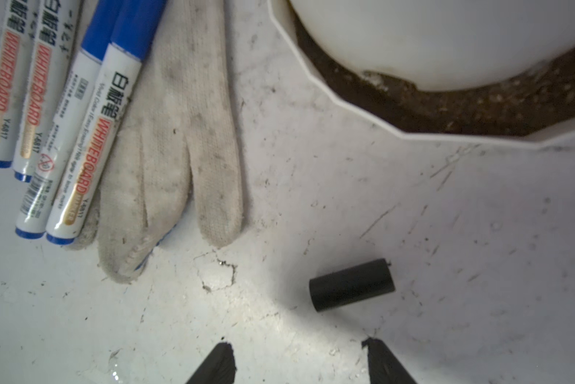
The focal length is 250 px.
Swiping the white knitted glove away from the gripper: left or right, from the camera's view?
Options: left | right
=> left
If you covered the left half of this photo with your hand, would most of the white knitted glove still be visible?
Options: no | yes
=> no
